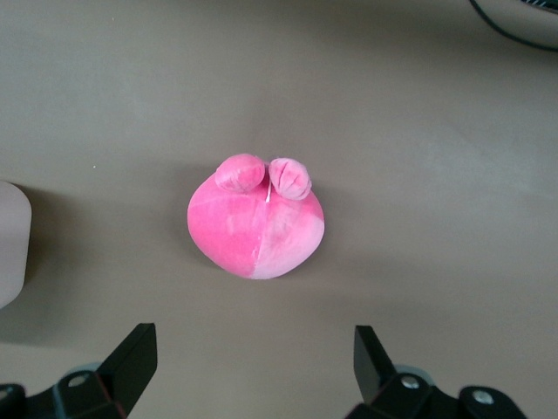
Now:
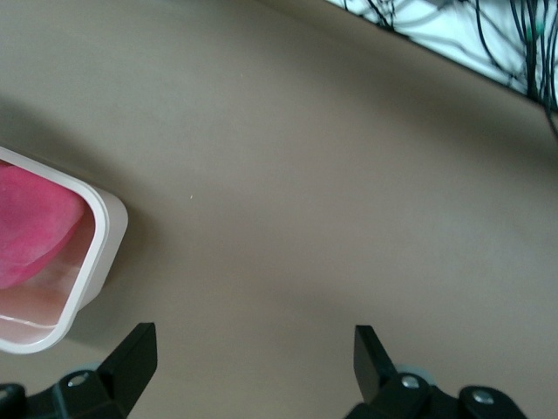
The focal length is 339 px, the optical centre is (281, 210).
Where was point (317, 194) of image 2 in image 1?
[228, 134]
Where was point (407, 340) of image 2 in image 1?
[359, 271]
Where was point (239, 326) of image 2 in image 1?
[178, 292]
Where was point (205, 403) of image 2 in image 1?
[163, 376]
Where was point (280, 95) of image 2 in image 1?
[162, 33]
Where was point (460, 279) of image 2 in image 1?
[404, 195]
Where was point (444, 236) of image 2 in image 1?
[377, 153]
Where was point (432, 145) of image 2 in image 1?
[344, 53]
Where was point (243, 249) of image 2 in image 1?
[163, 210]
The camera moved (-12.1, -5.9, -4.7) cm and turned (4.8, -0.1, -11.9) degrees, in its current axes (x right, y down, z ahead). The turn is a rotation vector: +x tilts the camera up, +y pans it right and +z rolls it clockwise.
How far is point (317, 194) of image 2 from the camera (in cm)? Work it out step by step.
In image 1: (228, 134)
Lens distortion: small
Without the rotation = (228, 134) rotated by (-4.8, 0.1, 11.9) degrees = (243, 154)
Parallax in x = 243 − 317 = -74 px
Pixels from centre = 243 − 281 = -38 px
Depth = (focal length × move right − pixels from centre × move ahead) ÷ parallax = (339 × (-12.1) − (-38) × (-4.7)) ÷ (-74) = (-4101.9 − 178.6) ÷ (-74) = -4280.5 ÷ (-74) = 57.8 cm
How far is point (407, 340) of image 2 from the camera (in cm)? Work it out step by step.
In image 1: (359, 271)
Lens distortion: small
Without the rotation = (359, 271) rotated by (-4.8, 0.1, 11.9) degrees = (344, 316)
Parallax in x = 344 − 407 = -63 px
Pixels from centre = 344 − 281 = 63 px
Depth = (focal length × move right − pixels from centre × move ahead) ÷ parallax = (339 × (-12.1) − 63 × (-4.7)) ÷ (-63) = (-4101.9 − (-296.1)) ÷ (-63) = -3805.8 ÷ (-63) = 60.4 cm
